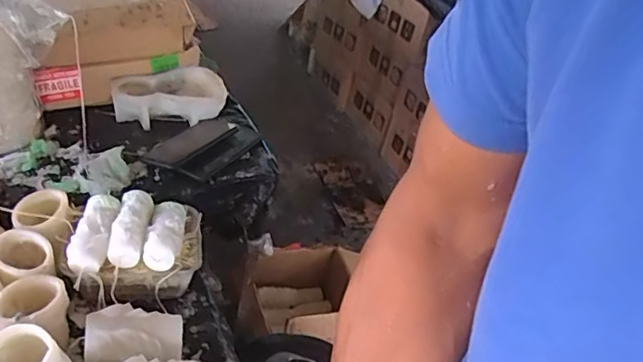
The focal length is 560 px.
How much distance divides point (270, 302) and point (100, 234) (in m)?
0.887

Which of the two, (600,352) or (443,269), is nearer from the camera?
(600,352)

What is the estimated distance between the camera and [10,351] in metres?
0.492

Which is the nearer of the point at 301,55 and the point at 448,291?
the point at 448,291

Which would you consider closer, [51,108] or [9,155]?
[9,155]

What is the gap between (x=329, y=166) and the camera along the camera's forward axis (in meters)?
2.083

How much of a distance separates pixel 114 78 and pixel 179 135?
0.491ft

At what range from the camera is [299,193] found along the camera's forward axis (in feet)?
6.228

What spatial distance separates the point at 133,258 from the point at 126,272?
22mm

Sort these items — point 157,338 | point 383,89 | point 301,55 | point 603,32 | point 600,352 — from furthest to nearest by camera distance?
point 301,55 → point 383,89 → point 157,338 → point 600,352 → point 603,32

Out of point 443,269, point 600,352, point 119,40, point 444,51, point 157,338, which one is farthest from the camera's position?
point 119,40

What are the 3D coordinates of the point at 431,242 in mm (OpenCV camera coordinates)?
(70, 42, 386)

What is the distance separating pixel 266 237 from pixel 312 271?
0.606 meters

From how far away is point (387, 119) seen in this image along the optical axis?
2.117 meters

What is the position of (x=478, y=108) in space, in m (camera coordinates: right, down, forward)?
(0.079, -0.037, 0.315)

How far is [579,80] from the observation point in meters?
0.223

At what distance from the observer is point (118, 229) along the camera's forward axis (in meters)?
0.611

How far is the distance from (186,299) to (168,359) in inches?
4.71

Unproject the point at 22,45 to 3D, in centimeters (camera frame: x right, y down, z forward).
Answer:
(-39.3, -17.9, 69.2)

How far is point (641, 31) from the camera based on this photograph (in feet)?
0.672

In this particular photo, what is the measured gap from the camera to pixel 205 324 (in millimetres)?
658

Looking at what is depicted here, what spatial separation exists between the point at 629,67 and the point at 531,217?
0.070m

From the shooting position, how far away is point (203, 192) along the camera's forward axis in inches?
30.82
